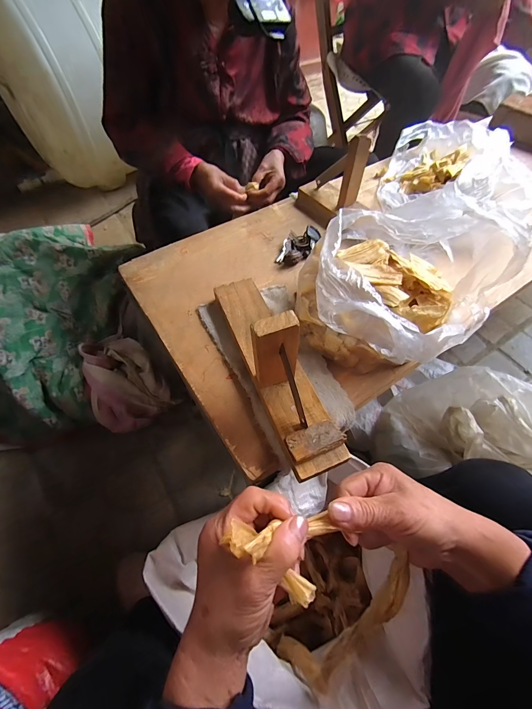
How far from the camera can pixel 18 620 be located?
1.953 ft

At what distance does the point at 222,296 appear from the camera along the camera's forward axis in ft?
1.415

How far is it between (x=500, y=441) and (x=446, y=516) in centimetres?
43.4

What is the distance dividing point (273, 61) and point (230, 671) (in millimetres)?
978

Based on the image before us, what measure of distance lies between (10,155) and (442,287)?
6.092ft

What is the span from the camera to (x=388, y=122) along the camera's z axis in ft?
3.467

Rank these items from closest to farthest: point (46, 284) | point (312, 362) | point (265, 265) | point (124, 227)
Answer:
point (312, 362)
point (265, 265)
point (46, 284)
point (124, 227)

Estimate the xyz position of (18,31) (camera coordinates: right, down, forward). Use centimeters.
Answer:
(-71.1, -93.2, 89.8)

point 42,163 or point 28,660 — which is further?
point 42,163

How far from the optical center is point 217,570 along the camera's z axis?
0.219m

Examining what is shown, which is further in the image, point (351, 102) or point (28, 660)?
point (351, 102)

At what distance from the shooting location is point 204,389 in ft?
1.245

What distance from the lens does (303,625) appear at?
0.521 m

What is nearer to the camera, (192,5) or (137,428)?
(192,5)

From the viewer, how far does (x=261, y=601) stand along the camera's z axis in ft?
0.681

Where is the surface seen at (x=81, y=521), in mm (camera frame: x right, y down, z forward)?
(-411, 372, 695)

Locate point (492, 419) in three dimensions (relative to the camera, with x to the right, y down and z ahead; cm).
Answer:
(43.8, 12.5, 60.5)

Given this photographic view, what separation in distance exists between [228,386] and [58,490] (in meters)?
0.636

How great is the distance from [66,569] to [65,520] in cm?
9.8

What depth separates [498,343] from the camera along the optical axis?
102.9 centimetres

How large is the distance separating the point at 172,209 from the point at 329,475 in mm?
548

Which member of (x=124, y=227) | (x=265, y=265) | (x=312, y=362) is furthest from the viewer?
(x=124, y=227)

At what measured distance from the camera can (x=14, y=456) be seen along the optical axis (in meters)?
0.792
